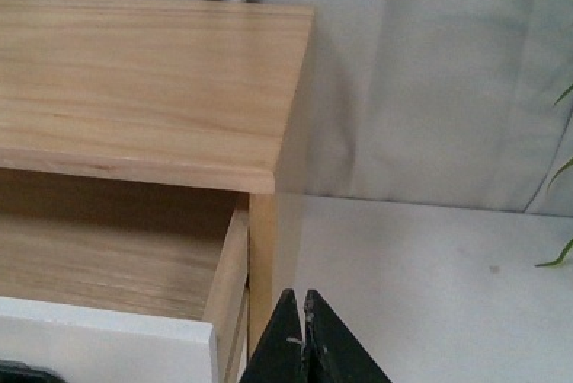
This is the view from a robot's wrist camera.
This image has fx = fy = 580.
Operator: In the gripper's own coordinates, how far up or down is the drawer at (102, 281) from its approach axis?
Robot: The gripper should go 13.8 cm down.
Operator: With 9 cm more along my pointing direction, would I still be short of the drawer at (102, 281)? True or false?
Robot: True
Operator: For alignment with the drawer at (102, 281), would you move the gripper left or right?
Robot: Left, no doubt.
